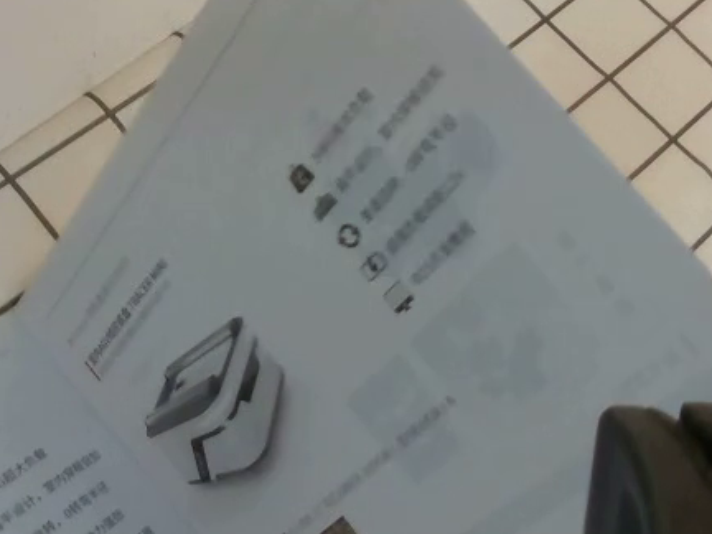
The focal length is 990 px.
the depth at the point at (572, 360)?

24.6 cm

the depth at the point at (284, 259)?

28.6 cm

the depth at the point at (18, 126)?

41.0 cm

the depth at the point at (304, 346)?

29.5 cm

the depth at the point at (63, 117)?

42.6 cm

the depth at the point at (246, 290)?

30.0 cm

